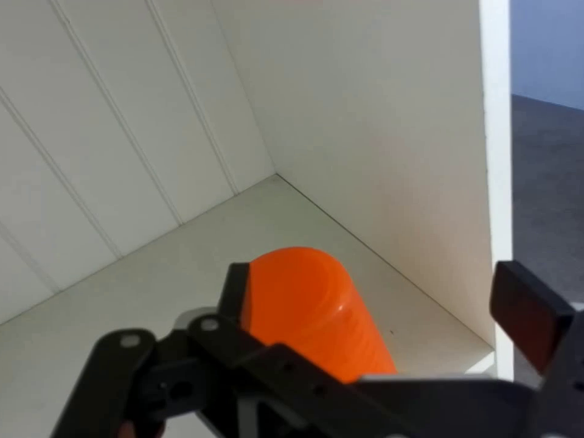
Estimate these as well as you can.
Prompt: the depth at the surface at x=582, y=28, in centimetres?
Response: That's 284.2 cm.

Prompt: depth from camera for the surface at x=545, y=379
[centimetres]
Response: It's about 8.7 cm away.

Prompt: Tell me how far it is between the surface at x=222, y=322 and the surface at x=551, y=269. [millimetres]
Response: approx 2545 mm

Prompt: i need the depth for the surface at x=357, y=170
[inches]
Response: Looks like 11.3 in.

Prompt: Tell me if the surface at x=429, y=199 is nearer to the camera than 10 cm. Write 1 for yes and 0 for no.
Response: 0

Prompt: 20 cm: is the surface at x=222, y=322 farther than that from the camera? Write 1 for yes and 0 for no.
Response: 0

